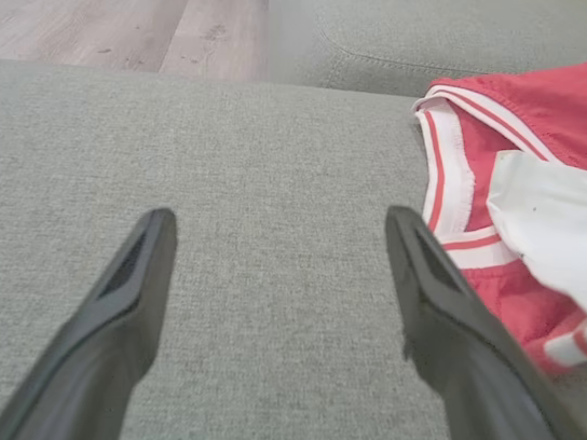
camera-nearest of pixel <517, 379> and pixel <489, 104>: pixel <517, 379>
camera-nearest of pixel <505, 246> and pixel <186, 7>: pixel <505, 246>
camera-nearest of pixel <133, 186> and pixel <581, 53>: pixel <133, 186>
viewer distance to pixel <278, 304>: 20 cm
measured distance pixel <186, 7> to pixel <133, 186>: 156 cm
